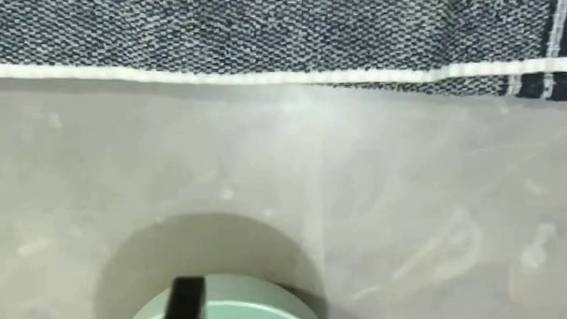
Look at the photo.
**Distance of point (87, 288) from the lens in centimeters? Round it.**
45cm

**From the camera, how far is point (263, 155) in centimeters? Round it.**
41cm

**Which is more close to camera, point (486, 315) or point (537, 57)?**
Point (537, 57)

